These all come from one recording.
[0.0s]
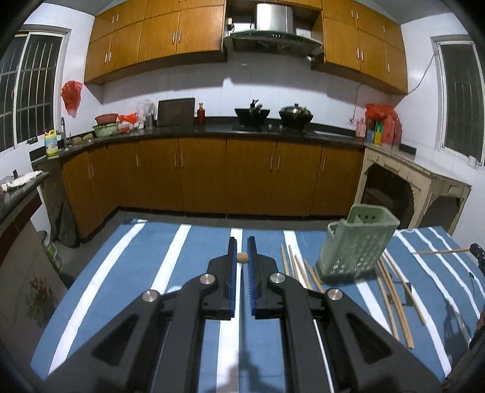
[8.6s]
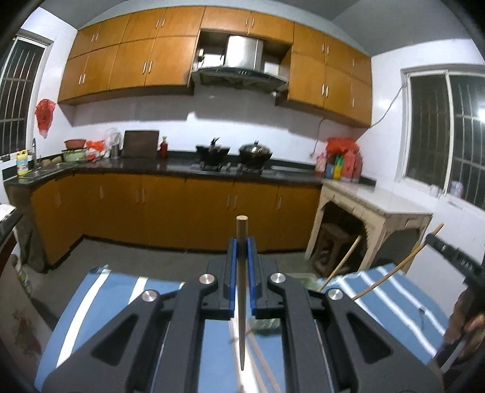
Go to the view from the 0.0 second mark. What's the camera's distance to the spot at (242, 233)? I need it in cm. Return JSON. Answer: {"answer_cm": 44.5}
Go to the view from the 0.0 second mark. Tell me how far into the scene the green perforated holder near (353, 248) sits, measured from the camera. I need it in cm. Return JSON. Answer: {"answer_cm": 26.1}
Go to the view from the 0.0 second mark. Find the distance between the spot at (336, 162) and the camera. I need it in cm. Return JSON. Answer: {"answer_cm": 137.7}
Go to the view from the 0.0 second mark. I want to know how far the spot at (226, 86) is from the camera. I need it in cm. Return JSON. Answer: {"answer_cm": 163.2}
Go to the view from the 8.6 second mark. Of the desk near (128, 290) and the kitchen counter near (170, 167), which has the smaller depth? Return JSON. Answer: {"answer": "desk"}
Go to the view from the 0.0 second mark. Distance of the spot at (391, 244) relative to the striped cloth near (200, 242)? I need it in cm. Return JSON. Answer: {"answer_cm": 52.6}
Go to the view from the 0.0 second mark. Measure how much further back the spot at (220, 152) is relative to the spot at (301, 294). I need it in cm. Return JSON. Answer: {"answer_cm": 130.9}
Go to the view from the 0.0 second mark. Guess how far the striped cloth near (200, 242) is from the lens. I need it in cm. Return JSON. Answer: {"answer_cm": 40.6}
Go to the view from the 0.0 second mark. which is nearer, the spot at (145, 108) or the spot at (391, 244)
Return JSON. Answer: {"answer": "spot at (391, 244)"}
